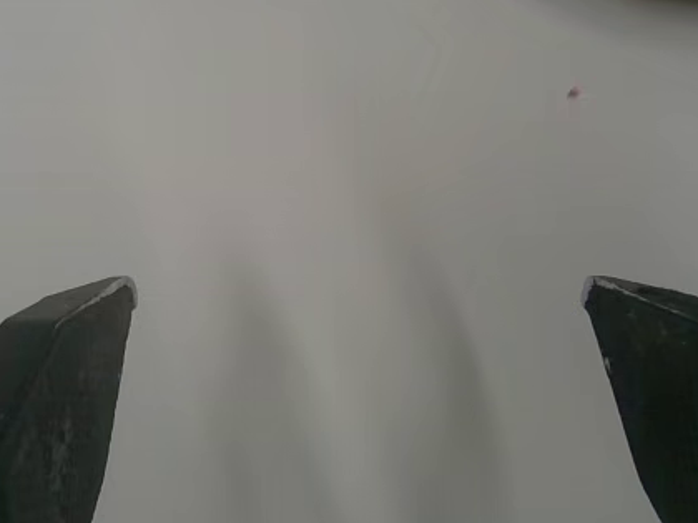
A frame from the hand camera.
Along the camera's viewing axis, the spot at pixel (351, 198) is 6.1 inches out.
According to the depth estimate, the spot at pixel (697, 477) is 3.1 inches from the camera.
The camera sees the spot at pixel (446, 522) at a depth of 5.5 inches.
